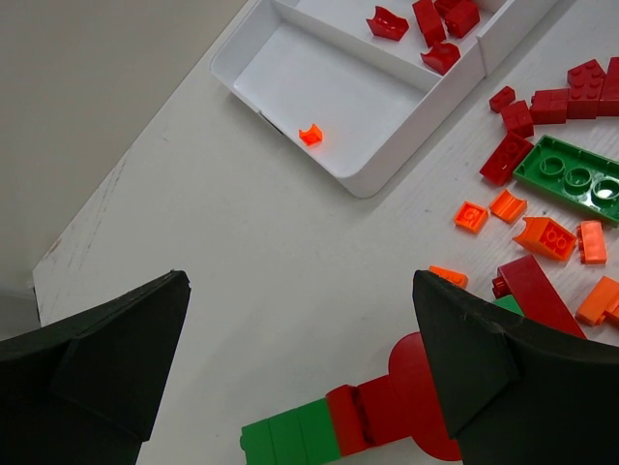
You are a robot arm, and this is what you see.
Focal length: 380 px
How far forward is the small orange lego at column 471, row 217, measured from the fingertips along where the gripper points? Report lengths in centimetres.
Around 8.6 cm forward.

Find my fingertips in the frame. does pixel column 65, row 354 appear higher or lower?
Pixel column 65, row 354 is lower in the frame.

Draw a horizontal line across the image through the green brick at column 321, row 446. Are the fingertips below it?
No.

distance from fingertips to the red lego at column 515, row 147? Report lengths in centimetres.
I estimate 18.2 cm.

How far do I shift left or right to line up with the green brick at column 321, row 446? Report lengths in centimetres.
About 1.1 cm right.

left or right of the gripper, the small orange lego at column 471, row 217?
Confirmed: right.

